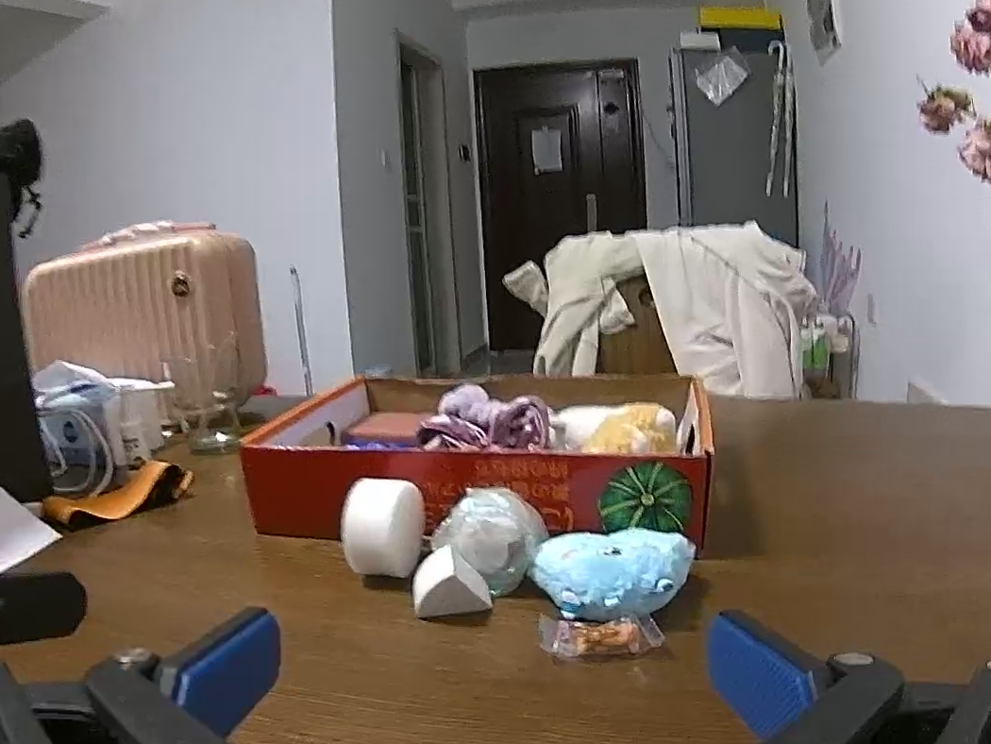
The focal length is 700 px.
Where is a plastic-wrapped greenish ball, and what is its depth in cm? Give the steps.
Location: (492, 540)
Edge pixels: (455, 506), (530, 562)
Size in the image = √((530 − 455)² + (562 − 506)²) = 94 px
True size ≈ 5.4 cm
Distance from the camera = focal length × true size / size in the image = 700 × 5.4 / 94 = 40.2 cm
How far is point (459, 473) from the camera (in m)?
0.447
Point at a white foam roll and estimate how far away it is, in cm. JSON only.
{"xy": [383, 540], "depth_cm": 40.6}
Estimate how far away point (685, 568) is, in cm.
38.0
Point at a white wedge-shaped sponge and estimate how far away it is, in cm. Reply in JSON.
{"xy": [449, 587], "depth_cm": 37.4}
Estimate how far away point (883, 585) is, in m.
0.378
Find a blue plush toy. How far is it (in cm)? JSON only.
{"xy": [614, 573], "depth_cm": 35.5}
